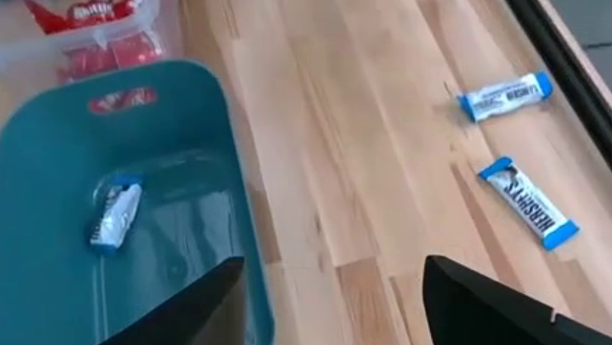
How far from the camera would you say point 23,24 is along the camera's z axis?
48.2 cm

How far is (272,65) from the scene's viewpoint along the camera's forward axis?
527 mm

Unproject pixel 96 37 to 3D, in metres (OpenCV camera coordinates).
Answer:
(-0.165, -0.106, 0.365)

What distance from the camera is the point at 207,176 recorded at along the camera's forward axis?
0.46 m

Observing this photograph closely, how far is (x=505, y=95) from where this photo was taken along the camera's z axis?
460 millimetres

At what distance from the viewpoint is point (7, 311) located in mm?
309

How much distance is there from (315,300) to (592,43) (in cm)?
162.0

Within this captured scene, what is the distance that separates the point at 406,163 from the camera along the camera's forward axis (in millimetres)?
454

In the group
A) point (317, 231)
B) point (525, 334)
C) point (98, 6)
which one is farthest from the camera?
point (98, 6)

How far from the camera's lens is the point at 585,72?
46.1 cm

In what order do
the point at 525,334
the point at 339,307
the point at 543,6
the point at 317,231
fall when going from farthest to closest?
the point at 543,6, the point at 317,231, the point at 339,307, the point at 525,334

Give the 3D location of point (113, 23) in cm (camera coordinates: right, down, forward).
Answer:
(-15.5, -12.0, 37.3)

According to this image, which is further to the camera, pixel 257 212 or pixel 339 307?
pixel 257 212

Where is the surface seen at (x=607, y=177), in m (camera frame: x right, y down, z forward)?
(0.280, 0.005, 0.429)

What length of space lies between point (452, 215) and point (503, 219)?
45 millimetres

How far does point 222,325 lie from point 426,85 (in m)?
0.46

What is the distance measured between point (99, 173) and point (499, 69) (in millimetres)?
428

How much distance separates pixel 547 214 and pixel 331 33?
0.991 feet

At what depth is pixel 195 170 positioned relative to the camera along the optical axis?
0.47m

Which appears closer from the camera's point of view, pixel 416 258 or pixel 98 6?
pixel 416 258

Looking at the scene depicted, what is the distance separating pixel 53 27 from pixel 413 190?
0.41 m

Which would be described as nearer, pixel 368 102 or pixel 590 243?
pixel 590 243

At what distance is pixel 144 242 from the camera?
43.4 cm
